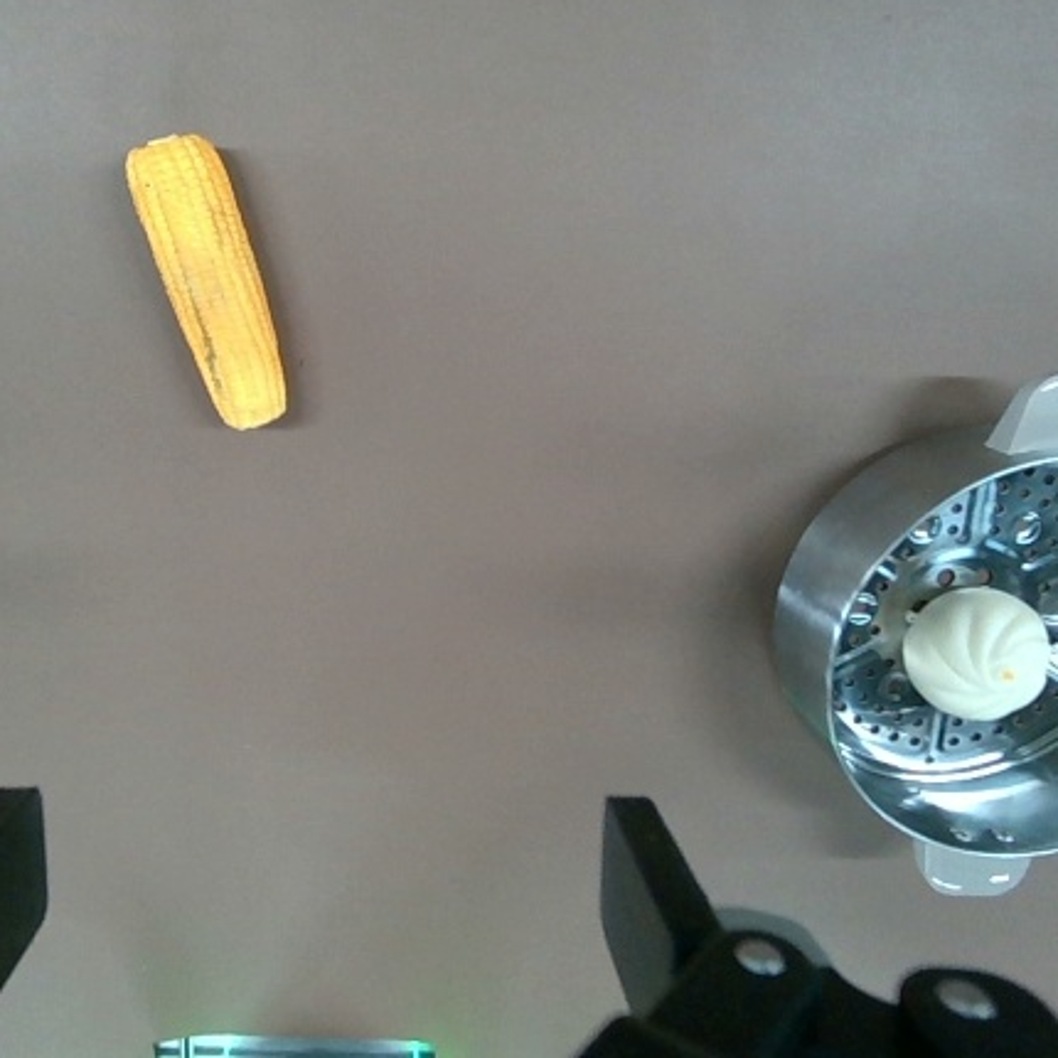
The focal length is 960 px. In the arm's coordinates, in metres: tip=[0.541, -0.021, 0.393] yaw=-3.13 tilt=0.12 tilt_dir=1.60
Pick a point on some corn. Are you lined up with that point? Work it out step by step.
Corn: pixel (178, 178)
Going straight down, the gripper lands at: (367, 415)
Error right in the image ≈ -0.091 m
Error up in the image ≈ 0.129 m
Image right, in the arm's axes = (cos(yaw), sin(yaw)) = (cos(-3.13), sin(-3.13)) = (-1.000, -0.012)
Image up, in the arm's axes = (-sin(yaw), cos(yaw)) = (0.012, -1.000)
Move = error right * image right + error up * image up = -0.091 * (-1.000, -0.012) + 0.129 * (0.012, -1.000) = (0.093, -0.128) m
Target = tip + move = (0.541, -0.021) + (0.093, -0.128) = (0.634, -0.149) m
Distance to move = sqrt(0.093^2 + (-0.128)^2) = 0.158 m
Lined up (within 0.02 m)? 0.158 >= 0.02, so no
